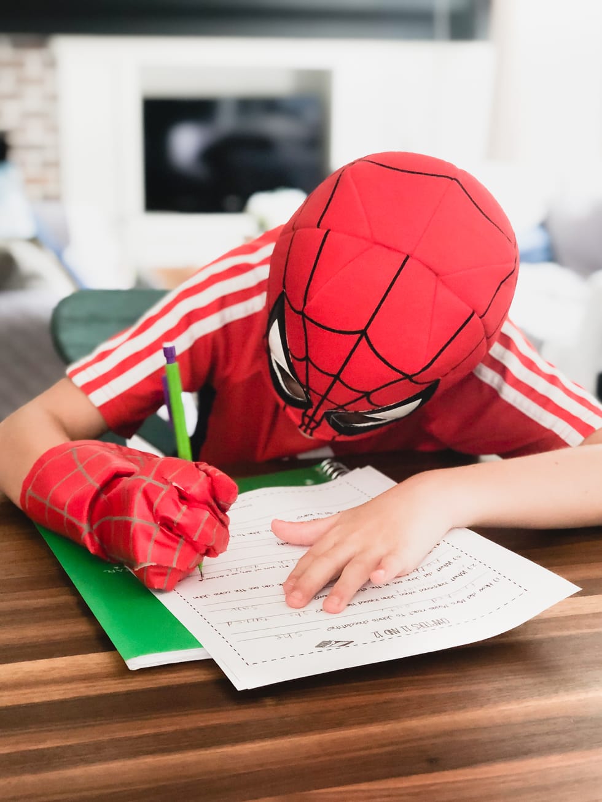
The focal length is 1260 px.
From where the picture was taken, the red spider-man glove is about 75.0 cm away.
The width across the green notebook works out to 16.6 cm.
The width of the spider-man mask at <385, 292> is 18.8 cm.
Measured along its longest side, the worksheet is about 24.5 cm.
